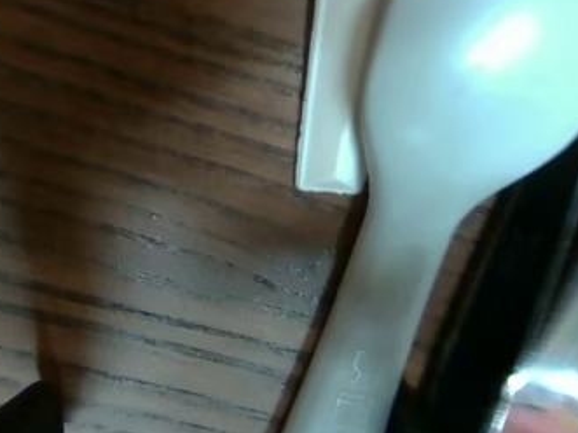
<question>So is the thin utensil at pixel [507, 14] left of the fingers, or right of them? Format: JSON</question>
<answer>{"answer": "right"}</answer>
